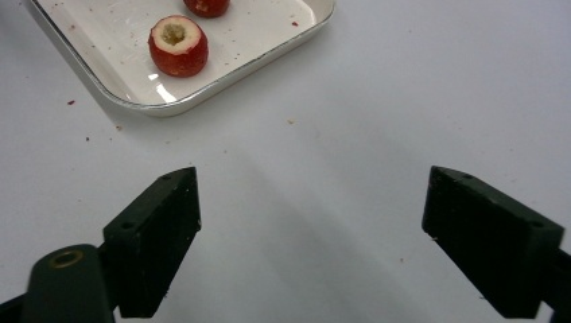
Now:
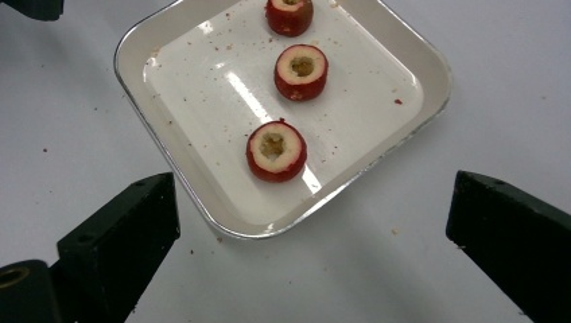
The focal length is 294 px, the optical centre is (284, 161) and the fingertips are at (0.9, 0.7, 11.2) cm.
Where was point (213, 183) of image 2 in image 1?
[115, 78]
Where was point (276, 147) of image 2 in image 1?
[177, 37]
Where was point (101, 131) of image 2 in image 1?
out of view
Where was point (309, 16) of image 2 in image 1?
out of view
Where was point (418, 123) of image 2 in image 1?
[307, 29]
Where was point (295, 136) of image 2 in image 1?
[195, 27]
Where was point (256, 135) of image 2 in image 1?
[158, 25]
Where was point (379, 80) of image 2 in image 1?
[279, 7]
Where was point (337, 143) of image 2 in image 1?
[239, 51]
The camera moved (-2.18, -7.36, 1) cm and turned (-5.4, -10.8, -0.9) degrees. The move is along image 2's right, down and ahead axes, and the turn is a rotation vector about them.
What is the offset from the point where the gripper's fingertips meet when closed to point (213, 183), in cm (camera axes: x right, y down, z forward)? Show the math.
Match in image 1: (115, 78)
Lens distortion: small
Without the rotation = (115, 78) rotated by (5.4, 10.8, 0.9) degrees = (180, 53)
Disparity in y = 53 - 183 = -130 px
Pixels from centre = 53 - 161 = -108 px
Depth = (focal length · move down - pixels from centre · move ahead) / disparity = (294 · (-7.36) - (-108) · 1) / (-130) = (-2163.84 - (-108)) / (-130) = -2055.84 / (-130) = 15.8 cm
Right of the camera = (x - centre x) · depth / focal length = (213 - 284) · 15.8 / 294 = -3.8 cm
Down from the camera = (y - centre y) · depth / focal length = (183 - 161) · 15.8 / 294 = 1.2 cm
From the fingertips = (right, down, depth) - fingertips = (-3.8, 1.2, 15.8) - (0.9, 0.7, 11.2) = (-4.7, 0.5, 4.6) cm
Between the fingers? no
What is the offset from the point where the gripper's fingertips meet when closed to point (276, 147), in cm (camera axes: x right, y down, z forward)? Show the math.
Match in image 1: (177, 37)
Lens distortion: small
Without the rotation = (177, 37) rotated by (5.4, 10.8, 0.9) degrees = (235, 9)
Disparity in y = 9 - 147 = -138 px
Pixels from centre = 9 - 161 = -152 px
Depth = (focal length · move down - pixels from centre · move ahead) / disparity = (294 · (-7.36) - (-152) · 1) / (-138) = (-2163.84 - (-152)) / (-138) = -2011.84 / (-138) = 14.6 cm
Right of the camera = (x - centre x) · depth / focal length = (276 - 284) · 14.6 / 294 = -0.4 cm
Down from the camera = (y - centre y) · depth / focal length = (147 - 161) · 14.6 / 294 = -0.7 cm
From the fingertips = (right, down, depth) - fingertips = (-0.4, -0.7, 14.6) - (0.9, 0.7, 11.2) = (-1.3, -1.4, 3.4) cm
Between the fingers? no
